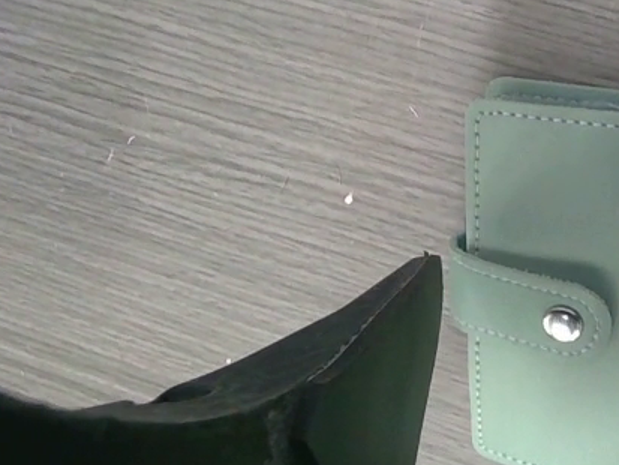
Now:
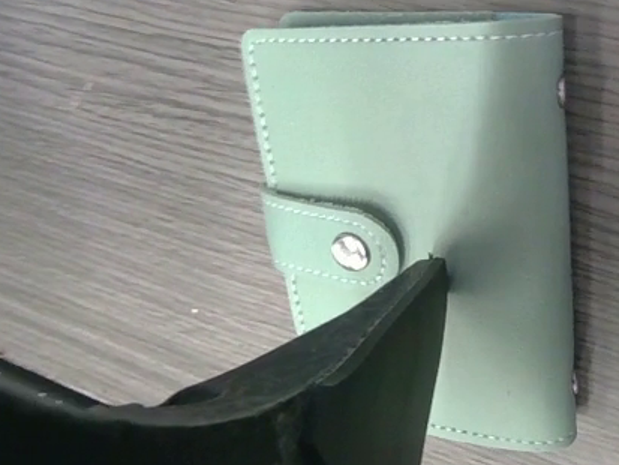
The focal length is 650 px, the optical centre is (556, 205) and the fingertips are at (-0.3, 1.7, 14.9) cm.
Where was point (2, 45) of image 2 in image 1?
[26, 90]
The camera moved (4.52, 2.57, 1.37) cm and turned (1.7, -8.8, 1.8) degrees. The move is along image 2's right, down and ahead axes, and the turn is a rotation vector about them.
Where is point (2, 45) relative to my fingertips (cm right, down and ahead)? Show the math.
In image 1: (26, 90)
Lens distortion: small
Without the rotation = (26, 90) rotated by (-1.7, 8.8, -1.8) degrees = (174, 134)
Disparity in x = 174 − 2 = 172 px
Pixels from centre = 174 − 556 = -382 px
Depth = (focal length × move right − pixels from centre × move ahead) / disparity = (650 × 4.52 − (-382) × 1.37) / 172 = (2938 − (-523.34)) / 172 = 3461.34 / 172 = 20.1 cm
Right of the camera ≈ -17.4 cm
Down from the camera ≈ -5.0 cm
From the fingertips = (right, down, depth) − fingertips = (-17.4, -5.0, 20.1) − (-0.3, 1.7, 14.9) = (-17.1, -6.7, 5.2) cm
Between the fingers? no
